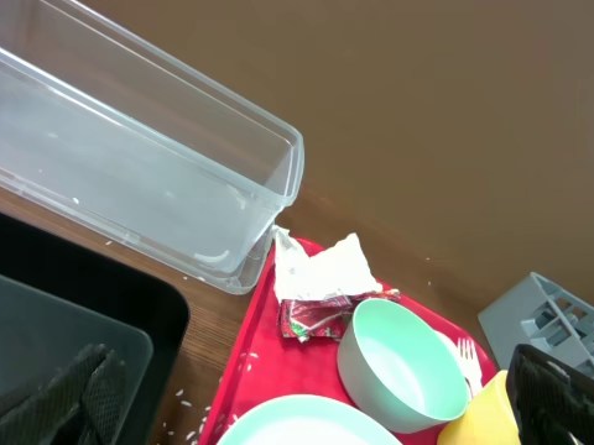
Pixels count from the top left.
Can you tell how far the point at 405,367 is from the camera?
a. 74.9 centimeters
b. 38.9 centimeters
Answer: b.
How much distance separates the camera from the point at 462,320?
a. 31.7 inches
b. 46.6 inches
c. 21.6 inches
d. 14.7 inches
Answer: c.
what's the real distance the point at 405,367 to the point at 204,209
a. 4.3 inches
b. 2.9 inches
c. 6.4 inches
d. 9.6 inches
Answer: d.
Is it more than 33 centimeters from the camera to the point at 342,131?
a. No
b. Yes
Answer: b.
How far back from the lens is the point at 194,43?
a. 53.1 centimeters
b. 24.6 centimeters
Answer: a.
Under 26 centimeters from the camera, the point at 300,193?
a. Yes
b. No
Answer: b.
